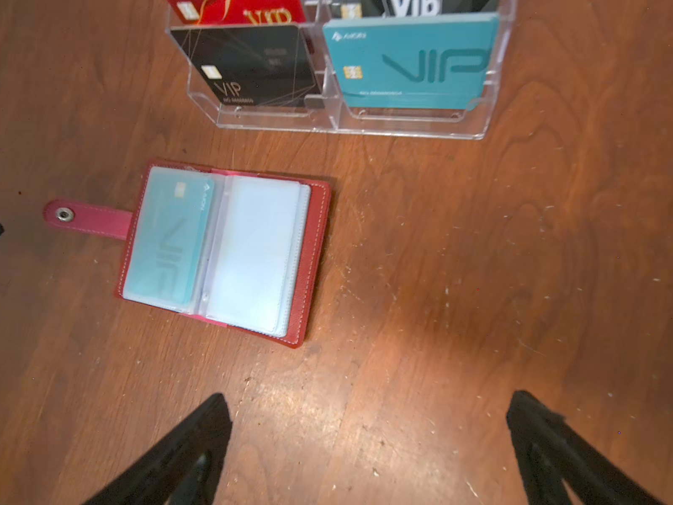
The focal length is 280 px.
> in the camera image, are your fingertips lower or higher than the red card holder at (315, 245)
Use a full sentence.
In the camera image, the fingertips appear lower than the red card holder at (315, 245).
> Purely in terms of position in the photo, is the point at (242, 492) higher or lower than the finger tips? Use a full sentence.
In the photo, the point at (242, 492) appears lower than the finger tips.
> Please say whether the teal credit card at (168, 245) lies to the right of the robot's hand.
no
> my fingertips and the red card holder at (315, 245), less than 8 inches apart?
yes
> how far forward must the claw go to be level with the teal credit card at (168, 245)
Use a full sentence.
Counting only the direction the gripper points, the teal credit card at (168, 245) is ahead of the jaw tips by 4.9 inches.
